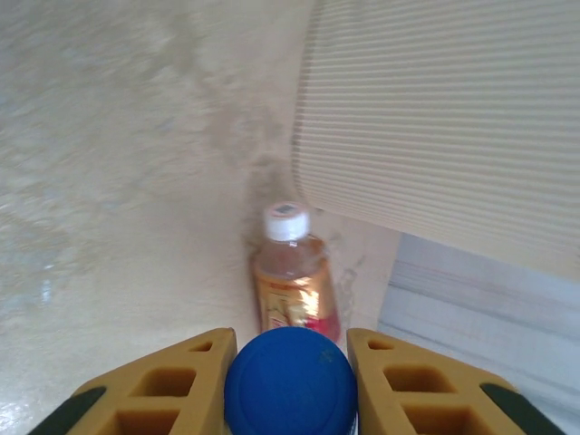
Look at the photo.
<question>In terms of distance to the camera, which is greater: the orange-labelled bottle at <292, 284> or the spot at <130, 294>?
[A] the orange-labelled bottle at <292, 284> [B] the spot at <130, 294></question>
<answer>[A]</answer>
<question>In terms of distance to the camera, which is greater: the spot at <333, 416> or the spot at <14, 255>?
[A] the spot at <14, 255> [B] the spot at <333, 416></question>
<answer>[A]</answer>
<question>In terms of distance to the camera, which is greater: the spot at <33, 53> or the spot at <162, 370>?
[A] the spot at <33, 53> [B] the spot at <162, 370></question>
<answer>[A]</answer>
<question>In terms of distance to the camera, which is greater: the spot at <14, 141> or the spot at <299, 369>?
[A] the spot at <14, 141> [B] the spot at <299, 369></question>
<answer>[A]</answer>
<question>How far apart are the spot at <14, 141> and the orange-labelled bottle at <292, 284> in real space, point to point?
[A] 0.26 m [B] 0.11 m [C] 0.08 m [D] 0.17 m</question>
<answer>[D]</answer>
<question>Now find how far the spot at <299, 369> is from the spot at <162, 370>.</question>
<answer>0.03 m</answer>
